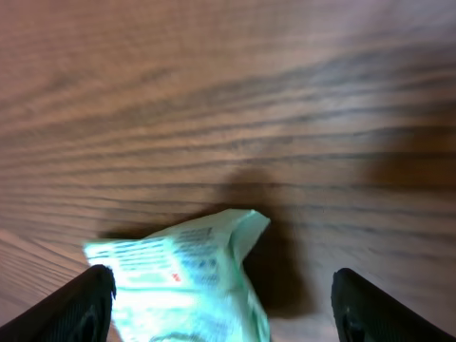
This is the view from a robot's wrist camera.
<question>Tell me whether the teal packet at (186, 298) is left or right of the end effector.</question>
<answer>left</answer>
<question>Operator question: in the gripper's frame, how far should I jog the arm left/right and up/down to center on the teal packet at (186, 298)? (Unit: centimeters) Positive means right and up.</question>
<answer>-2.1, -4.8</answer>
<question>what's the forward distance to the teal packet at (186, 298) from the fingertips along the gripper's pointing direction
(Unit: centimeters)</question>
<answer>3.8</answer>
